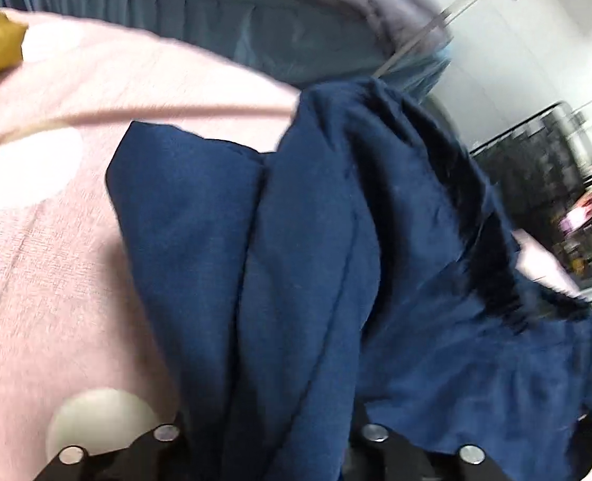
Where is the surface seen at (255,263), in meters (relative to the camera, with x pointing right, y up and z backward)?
(-0.012, -0.007, -0.096)

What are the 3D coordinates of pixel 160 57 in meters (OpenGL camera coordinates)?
(-0.119, 0.174, -0.247)

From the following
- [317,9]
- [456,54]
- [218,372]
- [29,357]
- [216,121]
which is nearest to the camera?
[218,372]

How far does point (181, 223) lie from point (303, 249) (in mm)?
41

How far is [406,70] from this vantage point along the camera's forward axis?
667 mm

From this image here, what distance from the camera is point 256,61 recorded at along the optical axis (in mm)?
692

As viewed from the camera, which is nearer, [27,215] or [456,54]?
[27,215]

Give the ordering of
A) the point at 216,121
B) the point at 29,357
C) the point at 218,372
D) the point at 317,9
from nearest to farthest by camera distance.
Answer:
1. the point at 218,372
2. the point at 29,357
3. the point at 216,121
4. the point at 317,9

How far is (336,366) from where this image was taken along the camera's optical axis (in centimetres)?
7.9

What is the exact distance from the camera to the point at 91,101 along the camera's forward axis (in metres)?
0.192

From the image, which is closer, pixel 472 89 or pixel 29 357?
pixel 29 357

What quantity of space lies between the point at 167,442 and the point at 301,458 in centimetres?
3.4

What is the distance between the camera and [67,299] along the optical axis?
0.142 m

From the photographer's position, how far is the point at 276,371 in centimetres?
7.7

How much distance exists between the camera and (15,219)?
0.139m

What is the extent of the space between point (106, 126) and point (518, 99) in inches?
56.60

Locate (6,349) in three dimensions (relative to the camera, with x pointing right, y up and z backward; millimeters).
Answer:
(-155, -52, -113)

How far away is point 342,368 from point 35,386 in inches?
6.22

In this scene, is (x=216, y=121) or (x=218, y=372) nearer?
(x=218, y=372)

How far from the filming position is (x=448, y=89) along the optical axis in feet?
3.864

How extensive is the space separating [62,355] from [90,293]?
0.126ft

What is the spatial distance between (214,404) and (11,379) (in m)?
0.135

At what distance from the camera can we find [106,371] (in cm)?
13.8
